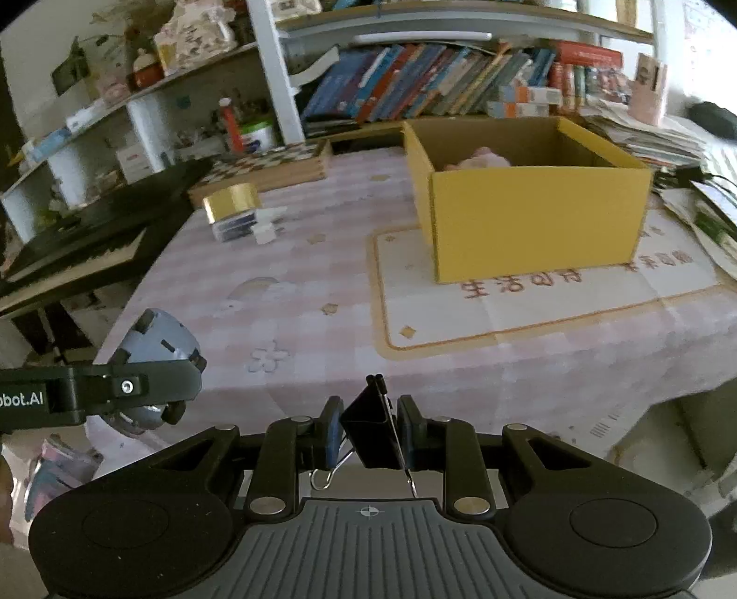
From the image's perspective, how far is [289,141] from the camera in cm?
68.2

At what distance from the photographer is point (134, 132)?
0.738 m

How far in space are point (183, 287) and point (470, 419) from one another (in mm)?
378

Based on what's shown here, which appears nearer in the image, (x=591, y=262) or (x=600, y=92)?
(x=591, y=262)

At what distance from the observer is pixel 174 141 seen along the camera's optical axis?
808 millimetres

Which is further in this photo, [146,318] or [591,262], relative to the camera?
[591,262]

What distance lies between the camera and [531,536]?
0.142ft

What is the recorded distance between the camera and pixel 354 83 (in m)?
0.673

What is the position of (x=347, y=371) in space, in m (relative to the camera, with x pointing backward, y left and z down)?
(-0.272, 0.017, 0.057)

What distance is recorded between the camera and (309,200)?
21.02 inches

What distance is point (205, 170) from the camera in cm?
69.6

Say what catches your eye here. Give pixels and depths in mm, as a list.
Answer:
- black binder clip (369, 428): 110 mm

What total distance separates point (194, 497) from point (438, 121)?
18.22 inches

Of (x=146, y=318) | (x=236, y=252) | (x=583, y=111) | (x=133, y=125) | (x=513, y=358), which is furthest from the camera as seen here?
(x=133, y=125)

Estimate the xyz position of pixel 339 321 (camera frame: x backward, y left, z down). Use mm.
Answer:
(-317, 26, 20)

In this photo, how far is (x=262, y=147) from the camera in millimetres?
744

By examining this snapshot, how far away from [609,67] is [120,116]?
4.710ft

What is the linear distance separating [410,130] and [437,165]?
9.1 centimetres
